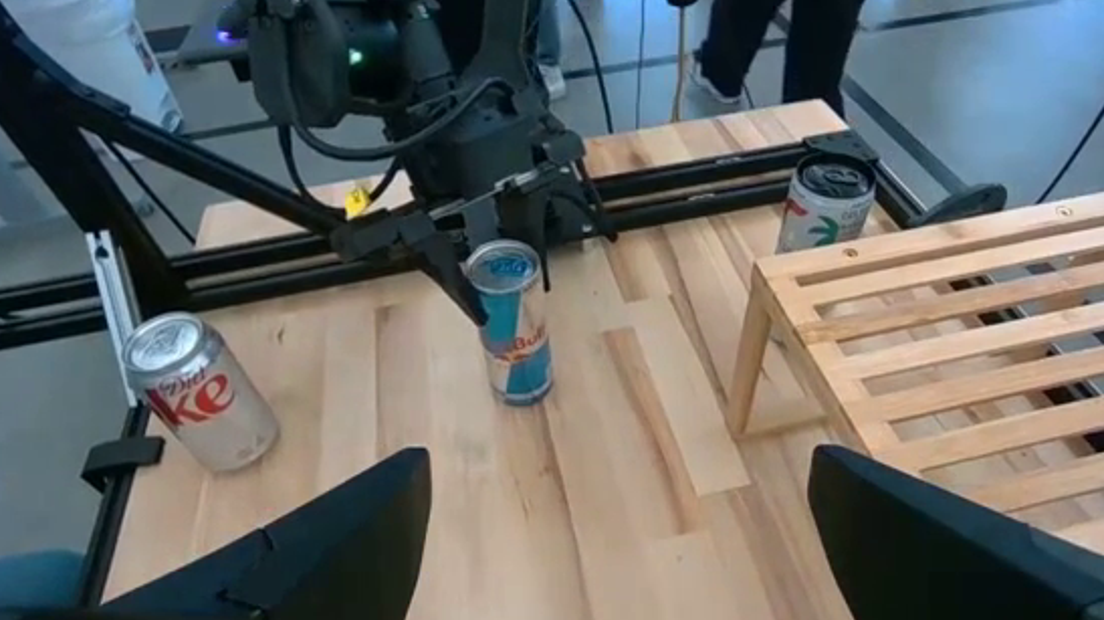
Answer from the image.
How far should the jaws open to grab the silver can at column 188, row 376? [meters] About 0.062 m.
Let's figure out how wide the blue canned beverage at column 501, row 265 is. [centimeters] About 4.8 cm.
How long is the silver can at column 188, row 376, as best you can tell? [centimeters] About 12.9 cm.
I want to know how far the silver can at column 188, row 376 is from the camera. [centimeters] About 44.0 cm.
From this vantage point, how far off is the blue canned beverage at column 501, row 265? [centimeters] About 45.3 cm.
